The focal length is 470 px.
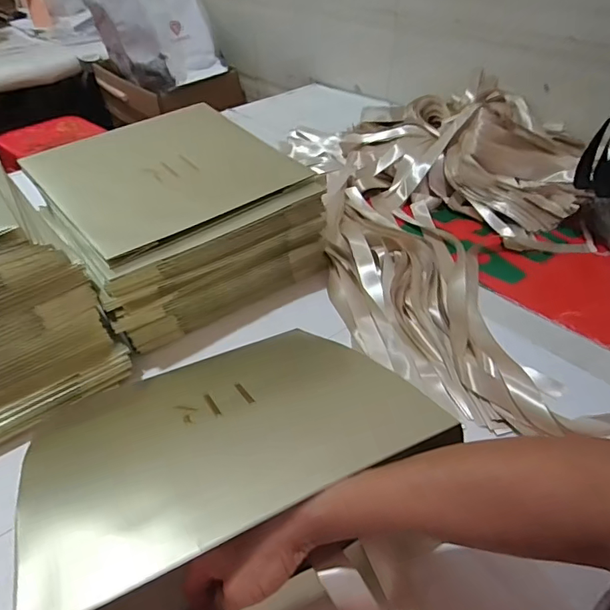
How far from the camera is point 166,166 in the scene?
25.58 inches

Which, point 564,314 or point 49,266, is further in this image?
point 564,314

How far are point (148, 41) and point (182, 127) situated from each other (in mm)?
913

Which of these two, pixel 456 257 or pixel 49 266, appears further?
pixel 456 257

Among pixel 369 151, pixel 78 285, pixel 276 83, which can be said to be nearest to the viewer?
pixel 78 285

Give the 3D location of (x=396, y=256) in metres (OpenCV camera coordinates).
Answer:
(0.127, -0.066, 0.669)

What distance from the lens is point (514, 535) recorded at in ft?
0.855

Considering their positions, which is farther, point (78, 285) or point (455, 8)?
point (455, 8)

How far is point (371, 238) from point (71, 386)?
1.451 feet

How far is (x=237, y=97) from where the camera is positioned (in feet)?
5.412

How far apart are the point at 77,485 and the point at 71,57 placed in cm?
178.1

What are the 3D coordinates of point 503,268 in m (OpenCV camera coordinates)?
(0.287, -0.050, 0.694)

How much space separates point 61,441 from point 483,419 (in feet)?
1.457

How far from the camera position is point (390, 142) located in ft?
3.000

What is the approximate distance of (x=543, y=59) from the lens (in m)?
0.939

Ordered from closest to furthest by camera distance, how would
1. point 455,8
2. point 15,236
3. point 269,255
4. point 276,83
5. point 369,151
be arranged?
point 15,236 → point 269,255 → point 369,151 → point 455,8 → point 276,83

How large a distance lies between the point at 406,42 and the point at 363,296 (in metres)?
0.831

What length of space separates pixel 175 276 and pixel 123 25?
4.145 feet

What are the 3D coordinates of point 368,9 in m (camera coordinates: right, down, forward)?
(0.155, -0.732, 1.228)

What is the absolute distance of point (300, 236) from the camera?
2.070 ft

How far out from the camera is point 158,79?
1477mm

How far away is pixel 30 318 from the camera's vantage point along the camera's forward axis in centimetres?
48.3

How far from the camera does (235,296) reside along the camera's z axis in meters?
0.642
